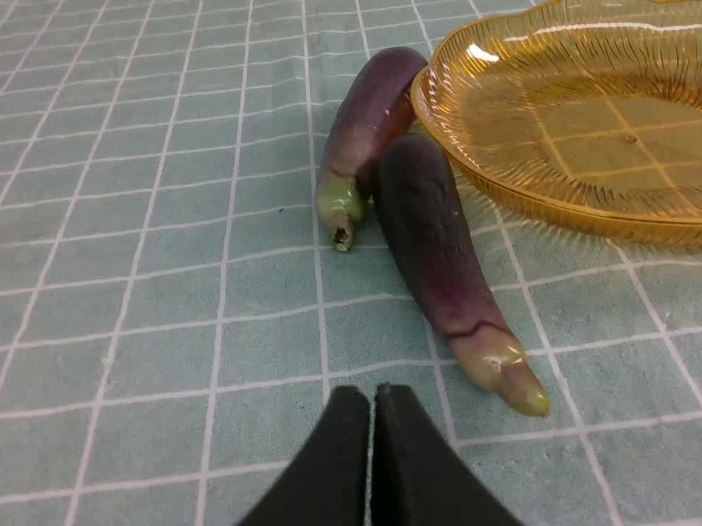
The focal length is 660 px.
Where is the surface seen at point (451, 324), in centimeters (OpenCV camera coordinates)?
(4.0, 2.4, 26.0)

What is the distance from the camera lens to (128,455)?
0.259 m

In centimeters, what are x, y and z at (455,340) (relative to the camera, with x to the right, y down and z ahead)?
(4.1, 3.0, 25.7)

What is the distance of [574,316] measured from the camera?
28.9cm

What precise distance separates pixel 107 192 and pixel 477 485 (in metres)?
0.365

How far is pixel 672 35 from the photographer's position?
1.415 feet

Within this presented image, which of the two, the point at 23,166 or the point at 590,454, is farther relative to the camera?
the point at 23,166

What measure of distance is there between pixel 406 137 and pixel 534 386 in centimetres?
15.6

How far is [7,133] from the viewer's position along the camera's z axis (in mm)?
472

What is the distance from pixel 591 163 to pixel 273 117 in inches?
8.20

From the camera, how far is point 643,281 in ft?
0.981

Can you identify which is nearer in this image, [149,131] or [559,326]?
[559,326]

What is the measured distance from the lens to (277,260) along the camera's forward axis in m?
0.336

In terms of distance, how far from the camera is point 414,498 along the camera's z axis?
0.078m

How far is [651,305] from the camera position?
0.947 ft

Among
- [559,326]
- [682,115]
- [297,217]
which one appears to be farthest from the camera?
[682,115]

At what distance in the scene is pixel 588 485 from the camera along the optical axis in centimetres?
23.0

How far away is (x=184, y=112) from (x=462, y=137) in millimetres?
201

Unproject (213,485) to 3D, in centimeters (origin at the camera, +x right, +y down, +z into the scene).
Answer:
(-5.1, 8.3, 24.5)

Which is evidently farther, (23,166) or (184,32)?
(184,32)

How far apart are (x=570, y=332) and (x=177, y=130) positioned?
296 millimetres

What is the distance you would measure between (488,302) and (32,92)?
16.61 inches

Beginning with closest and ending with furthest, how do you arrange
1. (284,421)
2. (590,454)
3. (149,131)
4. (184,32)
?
1. (590,454)
2. (284,421)
3. (149,131)
4. (184,32)
